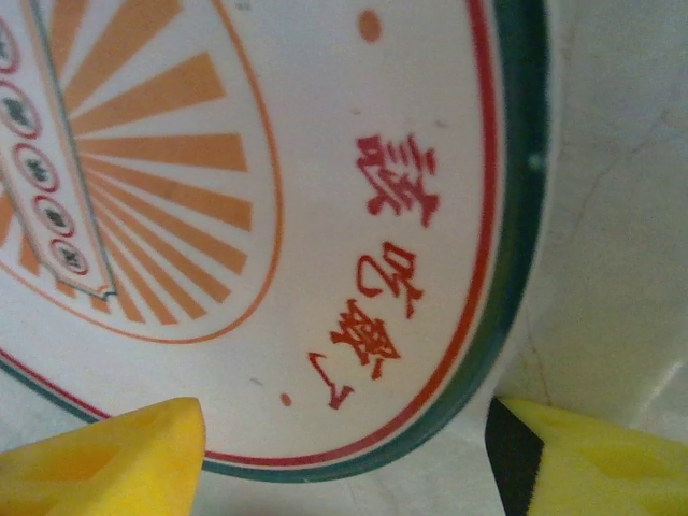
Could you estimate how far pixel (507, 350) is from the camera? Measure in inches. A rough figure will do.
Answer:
I'd say 3 in.
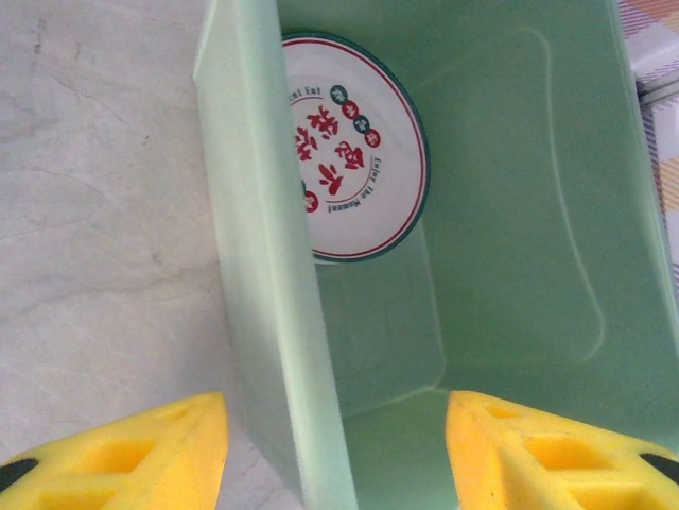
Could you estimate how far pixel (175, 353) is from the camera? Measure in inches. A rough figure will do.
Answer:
I'd say 11 in.
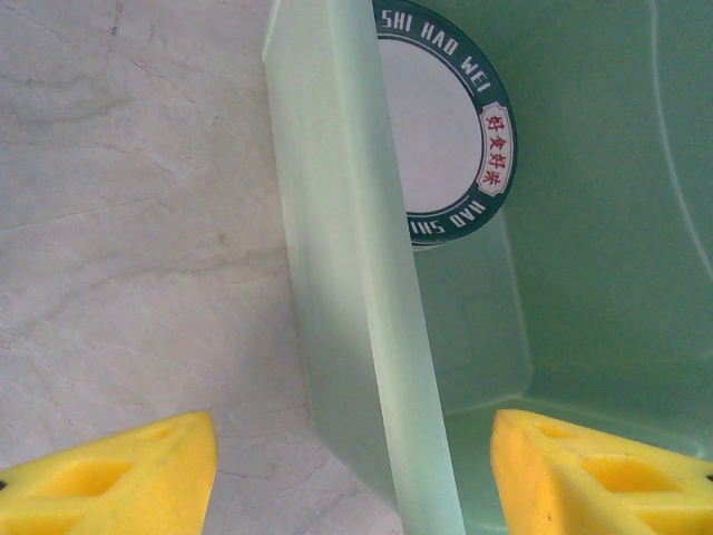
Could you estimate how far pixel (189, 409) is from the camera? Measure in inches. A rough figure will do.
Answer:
I'd say 11 in.
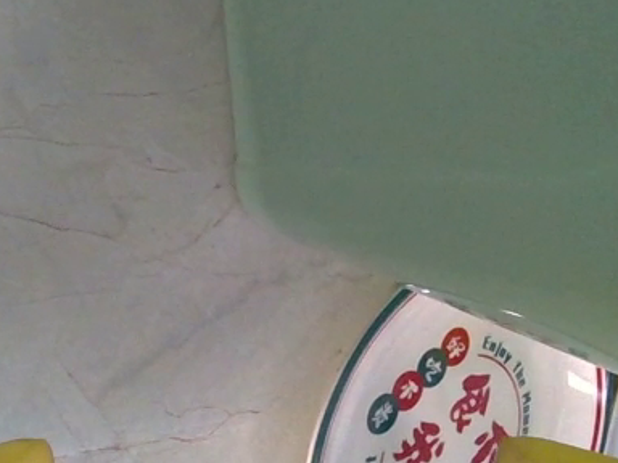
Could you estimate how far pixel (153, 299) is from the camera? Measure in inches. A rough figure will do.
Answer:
I'd say 8 in.
